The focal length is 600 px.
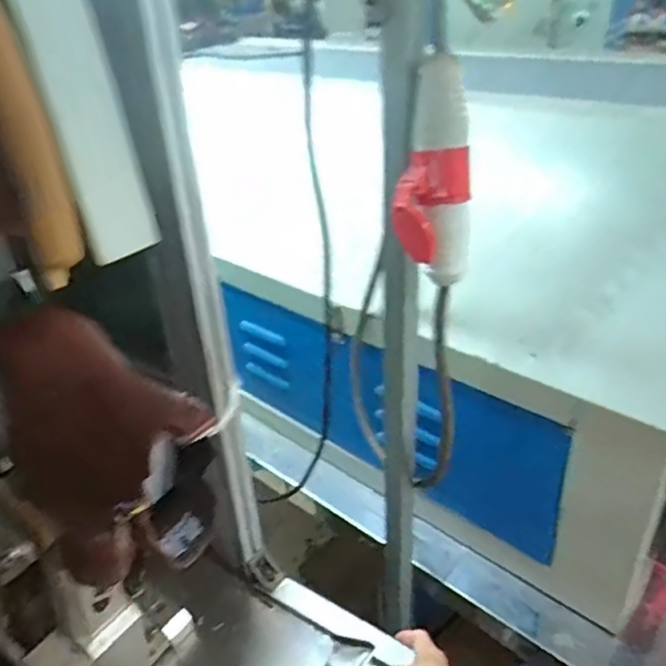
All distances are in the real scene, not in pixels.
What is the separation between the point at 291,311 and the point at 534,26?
167.9 cm

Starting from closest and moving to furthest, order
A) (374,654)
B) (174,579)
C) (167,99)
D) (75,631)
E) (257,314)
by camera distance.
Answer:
(167,99), (75,631), (374,654), (174,579), (257,314)

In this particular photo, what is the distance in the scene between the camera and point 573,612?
32.44 inches

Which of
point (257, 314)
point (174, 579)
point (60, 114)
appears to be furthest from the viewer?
point (257, 314)

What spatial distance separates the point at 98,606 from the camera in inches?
21.44

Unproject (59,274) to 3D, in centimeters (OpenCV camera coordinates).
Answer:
(-17.0, -3.6, 37.3)

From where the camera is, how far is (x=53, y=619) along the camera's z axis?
1.837 ft

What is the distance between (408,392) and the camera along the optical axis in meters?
0.709

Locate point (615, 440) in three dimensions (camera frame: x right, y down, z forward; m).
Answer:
(0.321, 0.122, 0.684)

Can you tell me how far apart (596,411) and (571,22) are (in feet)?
6.934

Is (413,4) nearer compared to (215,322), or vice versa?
(413,4)

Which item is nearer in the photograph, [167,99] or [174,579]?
[167,99]

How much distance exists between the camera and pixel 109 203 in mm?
385

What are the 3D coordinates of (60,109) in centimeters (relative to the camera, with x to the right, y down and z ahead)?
(-16.1, -13.2, 35.6)

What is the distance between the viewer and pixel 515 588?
861 millimetres

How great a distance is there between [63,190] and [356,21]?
310mm

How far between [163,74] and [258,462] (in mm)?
792

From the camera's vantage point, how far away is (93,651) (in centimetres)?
55.9

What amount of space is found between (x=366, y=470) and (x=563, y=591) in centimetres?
35.1

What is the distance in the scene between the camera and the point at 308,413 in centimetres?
110.4

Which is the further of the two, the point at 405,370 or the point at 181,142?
the point at 405,370

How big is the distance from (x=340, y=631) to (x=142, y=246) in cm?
50.8

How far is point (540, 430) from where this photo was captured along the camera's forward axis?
2.416ft
